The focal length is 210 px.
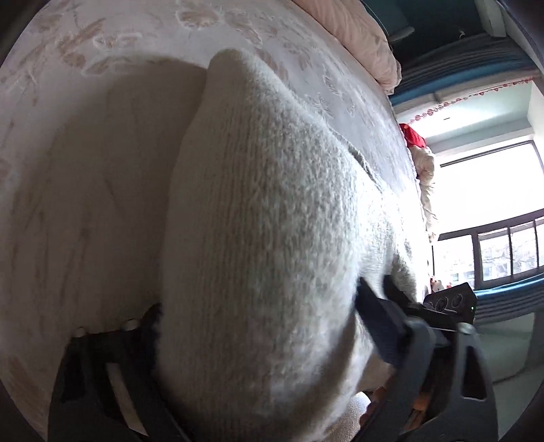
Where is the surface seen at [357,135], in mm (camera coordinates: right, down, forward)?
(173, -180, 376)

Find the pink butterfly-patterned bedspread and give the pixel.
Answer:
[85, 119]

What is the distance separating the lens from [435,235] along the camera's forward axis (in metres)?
1.709

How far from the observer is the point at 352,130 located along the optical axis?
1.205 ft

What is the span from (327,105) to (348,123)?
0.073 meters

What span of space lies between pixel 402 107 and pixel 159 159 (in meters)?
2.240

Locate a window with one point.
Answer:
(492, 211)

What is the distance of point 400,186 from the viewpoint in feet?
1.855

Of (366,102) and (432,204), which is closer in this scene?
(366,102)

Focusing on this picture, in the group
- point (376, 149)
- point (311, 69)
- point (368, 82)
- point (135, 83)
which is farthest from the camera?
point (368, 82)

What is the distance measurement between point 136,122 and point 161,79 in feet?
0.160

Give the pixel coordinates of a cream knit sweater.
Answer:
(265,238)

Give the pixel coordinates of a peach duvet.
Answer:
(353, 30)

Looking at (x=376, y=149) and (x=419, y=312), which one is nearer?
(x=419, y=312)

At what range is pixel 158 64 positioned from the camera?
0.377 feet

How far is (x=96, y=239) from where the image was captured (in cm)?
8.0

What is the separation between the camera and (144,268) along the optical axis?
9.6 cm

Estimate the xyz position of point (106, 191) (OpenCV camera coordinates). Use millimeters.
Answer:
(-89, -18, 87)

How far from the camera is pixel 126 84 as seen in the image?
0.317 ft

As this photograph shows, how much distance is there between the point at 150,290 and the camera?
95 millimetres

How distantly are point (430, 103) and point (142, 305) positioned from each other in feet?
7.699
